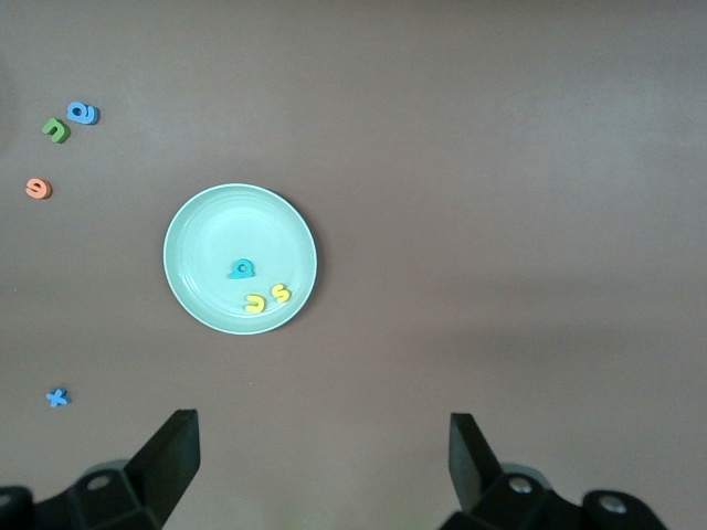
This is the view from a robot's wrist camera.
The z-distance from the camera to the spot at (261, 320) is 58.1cm.
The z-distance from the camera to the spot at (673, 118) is 54.4cm.
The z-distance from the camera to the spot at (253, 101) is 53.9cm.
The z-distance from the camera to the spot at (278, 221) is 55.8cm.
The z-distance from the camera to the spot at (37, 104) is 54.0cm.
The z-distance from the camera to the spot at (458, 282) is 58.4cm.
